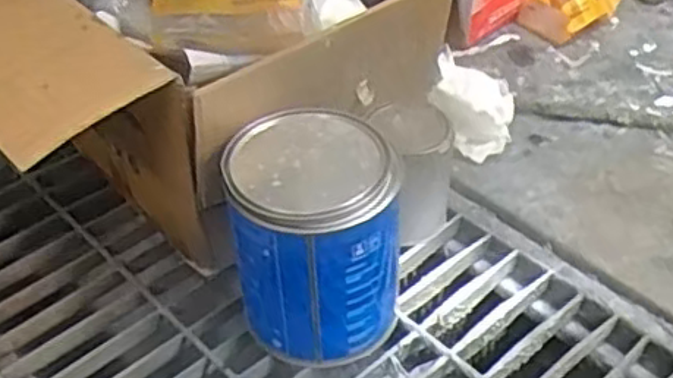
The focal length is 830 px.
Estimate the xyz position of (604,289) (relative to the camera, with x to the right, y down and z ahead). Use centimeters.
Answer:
(30.0, 11.3, 94.5)

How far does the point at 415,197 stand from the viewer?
0.94 m

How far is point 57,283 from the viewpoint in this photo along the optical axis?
97.4cm

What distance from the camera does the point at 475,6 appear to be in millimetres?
1256

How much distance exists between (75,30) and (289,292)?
330mm

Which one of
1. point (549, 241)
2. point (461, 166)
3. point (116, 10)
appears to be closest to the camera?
point (116, 10)

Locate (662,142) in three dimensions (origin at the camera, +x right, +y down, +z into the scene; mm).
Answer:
(437, -62, 1143)

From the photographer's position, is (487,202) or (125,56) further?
(487,202)

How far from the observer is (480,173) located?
1097 mm

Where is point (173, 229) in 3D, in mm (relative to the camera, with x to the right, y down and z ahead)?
(-195, 48, 992)

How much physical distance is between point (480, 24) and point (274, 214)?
2.363 ft

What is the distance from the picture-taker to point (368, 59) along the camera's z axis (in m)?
0.89

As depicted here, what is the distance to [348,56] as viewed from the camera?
2.856ft

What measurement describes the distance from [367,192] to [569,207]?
415mm

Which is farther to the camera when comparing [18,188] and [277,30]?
[18,188]

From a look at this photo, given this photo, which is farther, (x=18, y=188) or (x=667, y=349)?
(x=18, y=188)

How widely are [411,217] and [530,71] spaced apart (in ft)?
1.43

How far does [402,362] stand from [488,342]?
0.315ft

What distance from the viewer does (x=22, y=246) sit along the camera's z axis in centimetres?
104.1

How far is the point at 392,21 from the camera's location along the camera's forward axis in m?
0.88

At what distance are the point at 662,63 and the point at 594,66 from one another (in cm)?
10.4

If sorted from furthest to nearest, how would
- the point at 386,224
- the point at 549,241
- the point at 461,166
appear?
the point at 461,166
the point at 549,241
the point at 386,224

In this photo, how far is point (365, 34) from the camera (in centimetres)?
85.4
